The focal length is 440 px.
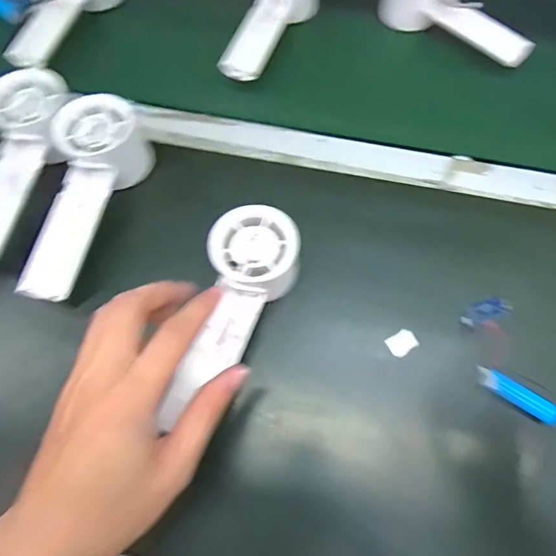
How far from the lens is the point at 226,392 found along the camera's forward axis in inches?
10.14

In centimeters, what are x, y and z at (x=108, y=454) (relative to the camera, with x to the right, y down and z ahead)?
(-7.8, 8.1, 21.9)

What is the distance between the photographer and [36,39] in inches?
16.45

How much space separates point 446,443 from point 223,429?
0.605ft

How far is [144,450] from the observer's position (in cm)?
22.8

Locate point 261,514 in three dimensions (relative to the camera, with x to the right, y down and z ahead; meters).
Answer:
(-0.011, 0.183, 0.362)

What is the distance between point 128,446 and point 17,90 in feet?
1.005

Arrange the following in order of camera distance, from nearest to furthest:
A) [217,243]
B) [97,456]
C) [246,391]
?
[97,456] → [217,243] → [246,391]

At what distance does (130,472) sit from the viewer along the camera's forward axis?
0.736 feet

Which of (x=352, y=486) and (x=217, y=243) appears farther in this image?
(x=352, y=486)

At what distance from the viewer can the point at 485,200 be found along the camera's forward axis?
1.194ft

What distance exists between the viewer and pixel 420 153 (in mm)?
394

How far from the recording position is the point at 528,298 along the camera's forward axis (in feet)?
1.183

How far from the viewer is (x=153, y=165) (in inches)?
15.38

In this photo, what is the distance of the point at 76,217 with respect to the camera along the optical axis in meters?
0.348

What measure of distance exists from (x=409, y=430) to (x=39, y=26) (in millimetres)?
503

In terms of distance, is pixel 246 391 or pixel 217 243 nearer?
pixel 217 243

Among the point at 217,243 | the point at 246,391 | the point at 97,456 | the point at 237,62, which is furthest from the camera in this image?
the point at 237,62

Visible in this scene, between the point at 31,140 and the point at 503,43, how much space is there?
0.431 metres

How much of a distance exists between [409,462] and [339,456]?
0.059 meters

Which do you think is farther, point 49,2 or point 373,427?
point 49,2

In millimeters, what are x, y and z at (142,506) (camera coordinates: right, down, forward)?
(-64, 109, 229)

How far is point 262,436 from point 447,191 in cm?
25.8
